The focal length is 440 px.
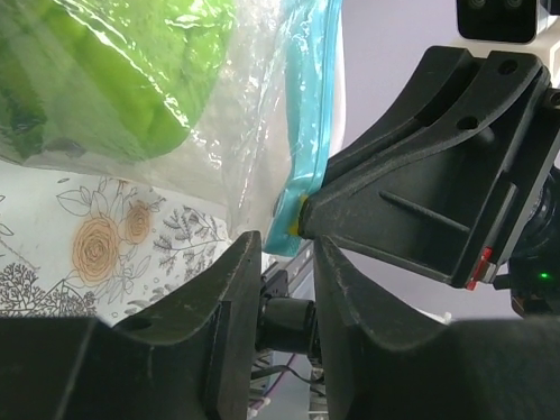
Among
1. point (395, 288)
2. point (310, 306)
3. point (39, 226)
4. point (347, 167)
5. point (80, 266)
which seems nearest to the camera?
point (347, 167)

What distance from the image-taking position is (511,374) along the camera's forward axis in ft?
0.103

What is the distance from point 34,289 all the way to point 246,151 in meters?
0.159

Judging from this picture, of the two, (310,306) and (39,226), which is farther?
(310,306)

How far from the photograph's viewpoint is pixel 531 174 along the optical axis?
0.182 meters

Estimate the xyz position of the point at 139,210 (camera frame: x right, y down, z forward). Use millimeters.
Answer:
(-96, 0, 305)

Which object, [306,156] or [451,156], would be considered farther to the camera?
[451,156]

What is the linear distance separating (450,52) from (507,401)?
0.652 ft

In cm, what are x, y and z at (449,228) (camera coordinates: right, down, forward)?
(6.9, 0.8, 17.9)

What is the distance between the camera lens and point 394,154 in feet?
0.524

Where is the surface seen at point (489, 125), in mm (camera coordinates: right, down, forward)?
(88, -36, 181)

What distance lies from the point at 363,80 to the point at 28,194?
59.7 centimetres

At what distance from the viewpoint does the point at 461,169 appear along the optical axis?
184mm

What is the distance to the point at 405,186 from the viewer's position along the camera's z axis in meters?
0.167

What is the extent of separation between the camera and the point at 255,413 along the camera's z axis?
530mm

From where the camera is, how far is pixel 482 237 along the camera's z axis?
178mm

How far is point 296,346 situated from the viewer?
0.504m

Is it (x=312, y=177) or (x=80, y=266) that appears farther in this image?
(x=80, y=266)

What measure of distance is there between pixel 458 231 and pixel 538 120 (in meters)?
0.061

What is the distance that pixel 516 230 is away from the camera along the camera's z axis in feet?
0.606

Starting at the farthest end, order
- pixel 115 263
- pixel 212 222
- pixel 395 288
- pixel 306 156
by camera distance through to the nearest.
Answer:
pixel 395 288, pixel 212 222, pixel 115 263, pixel 306 156

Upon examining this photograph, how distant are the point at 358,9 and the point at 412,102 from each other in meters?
0.580

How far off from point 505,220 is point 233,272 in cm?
13.4
